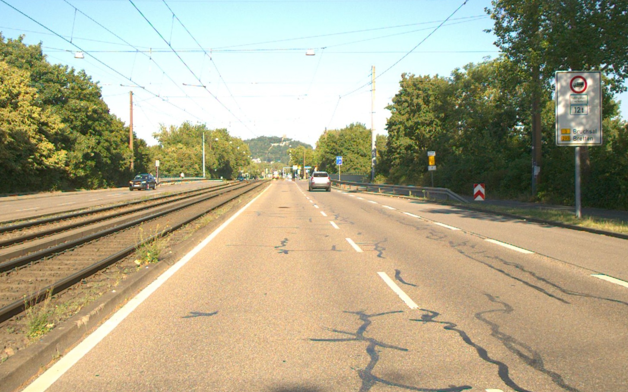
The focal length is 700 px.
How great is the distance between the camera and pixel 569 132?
23.2 m

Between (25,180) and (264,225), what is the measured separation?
44617 mm

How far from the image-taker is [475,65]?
182ft

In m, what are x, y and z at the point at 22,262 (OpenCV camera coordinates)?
(-4.93, 1.07, 11.76)

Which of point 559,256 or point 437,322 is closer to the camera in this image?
point 437,322

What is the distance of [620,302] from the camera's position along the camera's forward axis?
341 inches

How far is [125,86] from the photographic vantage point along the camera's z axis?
1385 inches

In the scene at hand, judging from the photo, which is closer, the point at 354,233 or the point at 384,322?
the point at 384,322

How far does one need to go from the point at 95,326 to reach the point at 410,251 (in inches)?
326

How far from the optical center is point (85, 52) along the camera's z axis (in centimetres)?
4094

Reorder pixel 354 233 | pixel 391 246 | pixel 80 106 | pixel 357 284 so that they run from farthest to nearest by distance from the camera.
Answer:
1. pixel 80 106
2. pixel 354 233
3. pixel 391 246
4. pixel 357 284

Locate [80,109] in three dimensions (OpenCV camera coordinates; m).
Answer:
(-23.59, -8.38, 69.97)

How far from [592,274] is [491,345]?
5.32 meters

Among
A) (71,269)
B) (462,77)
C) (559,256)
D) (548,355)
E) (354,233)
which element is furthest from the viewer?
(462,77)

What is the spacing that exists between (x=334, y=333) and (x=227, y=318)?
4.29 ft

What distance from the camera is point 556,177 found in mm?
35614

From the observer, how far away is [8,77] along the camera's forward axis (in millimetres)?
59429

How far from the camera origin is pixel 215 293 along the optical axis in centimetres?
906

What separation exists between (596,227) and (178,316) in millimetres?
15155

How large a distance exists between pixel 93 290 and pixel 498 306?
5196 millimetres

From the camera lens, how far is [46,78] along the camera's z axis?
221 ft

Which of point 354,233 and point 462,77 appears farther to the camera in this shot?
point 462,77

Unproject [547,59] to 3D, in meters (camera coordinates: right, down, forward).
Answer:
(9.15, -5.10, 27.25)
